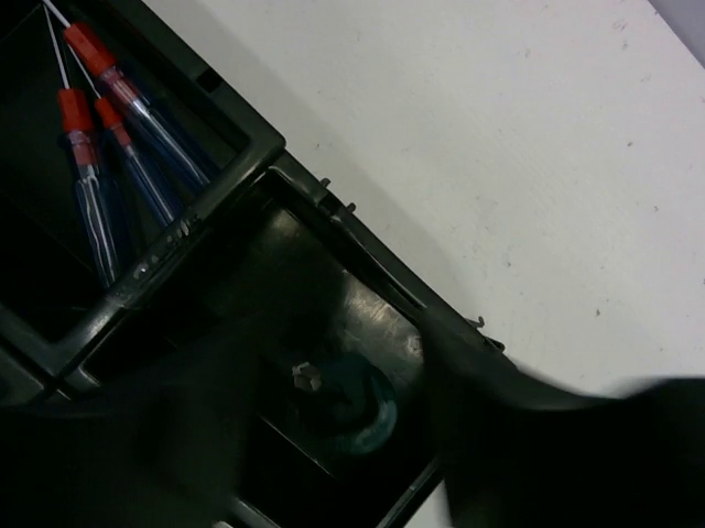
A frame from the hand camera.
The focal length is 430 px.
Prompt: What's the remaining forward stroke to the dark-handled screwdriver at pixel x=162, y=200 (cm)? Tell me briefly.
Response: Approximately 7.9 cm.

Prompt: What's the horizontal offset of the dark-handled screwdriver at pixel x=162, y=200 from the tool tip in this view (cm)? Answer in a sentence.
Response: I'd say 9.0 cm left.

